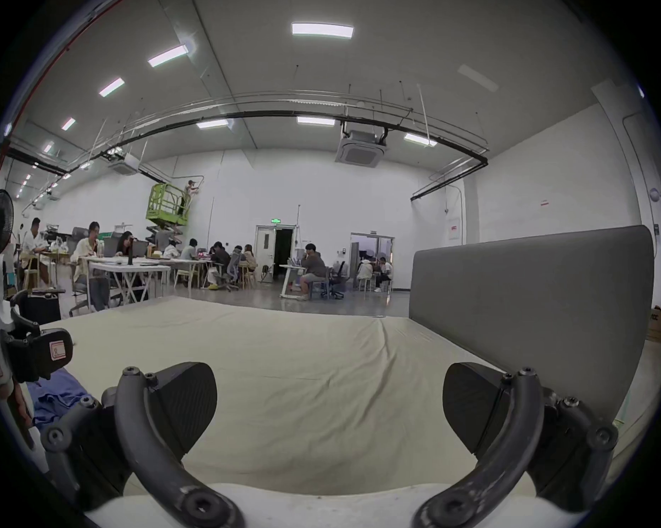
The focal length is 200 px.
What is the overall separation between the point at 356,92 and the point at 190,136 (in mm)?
6232

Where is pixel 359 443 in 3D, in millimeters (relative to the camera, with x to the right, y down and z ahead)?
(60, 365, 302)

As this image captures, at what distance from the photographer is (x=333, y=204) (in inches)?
285.98

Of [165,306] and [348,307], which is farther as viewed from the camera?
[348,307]

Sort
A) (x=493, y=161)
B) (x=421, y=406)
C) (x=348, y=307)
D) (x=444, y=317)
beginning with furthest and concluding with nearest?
(x=493, y=161)
(x=348, y=307)
(x=444, y=317)
(x=421, y=406)

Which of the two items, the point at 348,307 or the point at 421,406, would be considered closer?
the point at 421,406

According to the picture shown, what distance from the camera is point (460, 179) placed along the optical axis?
21.372ft

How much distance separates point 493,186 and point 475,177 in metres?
1.221

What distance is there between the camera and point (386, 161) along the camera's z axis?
24.311 feet

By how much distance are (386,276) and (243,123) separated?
7283 millimetres

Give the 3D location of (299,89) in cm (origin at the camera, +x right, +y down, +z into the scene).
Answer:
(-77.0, -446.2, 384.0)

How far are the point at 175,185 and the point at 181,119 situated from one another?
3.318 meters

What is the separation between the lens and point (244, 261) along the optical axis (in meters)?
5.305

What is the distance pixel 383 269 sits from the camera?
23.384 feet

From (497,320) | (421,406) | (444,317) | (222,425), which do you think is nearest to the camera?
(222,425)

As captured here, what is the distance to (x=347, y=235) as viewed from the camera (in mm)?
7315

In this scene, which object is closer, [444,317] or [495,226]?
[444,317]

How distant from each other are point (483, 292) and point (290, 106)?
622.6cm

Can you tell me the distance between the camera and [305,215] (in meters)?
7.181

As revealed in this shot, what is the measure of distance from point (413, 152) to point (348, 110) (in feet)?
10.727

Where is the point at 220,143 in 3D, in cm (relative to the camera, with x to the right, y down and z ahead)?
(-430.1, -478.9, 627.7)

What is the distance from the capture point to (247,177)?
6.956 metres

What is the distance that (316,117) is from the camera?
130.85 inches
